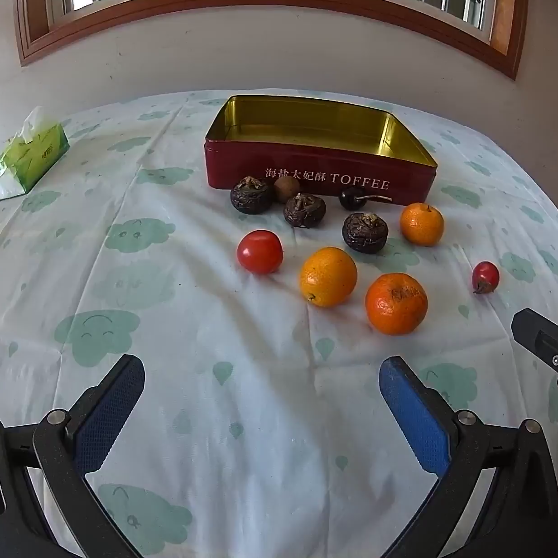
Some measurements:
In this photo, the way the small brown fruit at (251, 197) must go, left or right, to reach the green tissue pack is left.
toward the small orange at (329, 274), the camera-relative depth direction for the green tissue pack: closer
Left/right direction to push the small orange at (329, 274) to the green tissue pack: left.
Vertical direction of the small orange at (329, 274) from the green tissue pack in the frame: down
